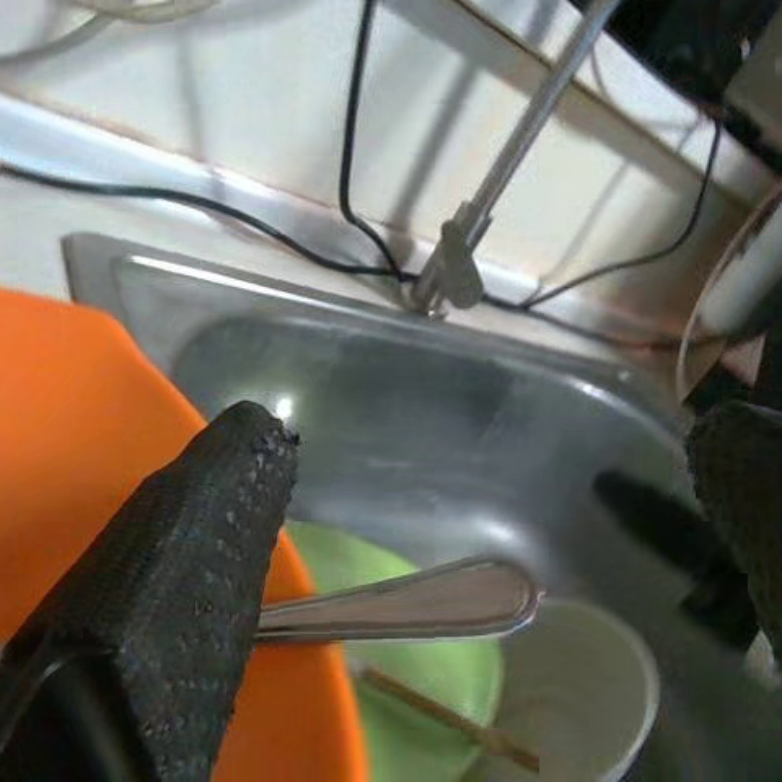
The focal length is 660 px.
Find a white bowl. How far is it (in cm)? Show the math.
Position in the image: (582, 683)
Opposite edges: (506, 685), (658, 701)
Apparent size = sqrt((658 - 506)**2 + (701 - 685)**2) = 153 px
Real size ~ 10.1 cm
Distance = focal length * real size / apparent size = 660 * 10.1 / 153 = 43.6 cm
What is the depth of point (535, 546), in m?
0.63
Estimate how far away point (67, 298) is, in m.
0.31
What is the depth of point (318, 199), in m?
0.50
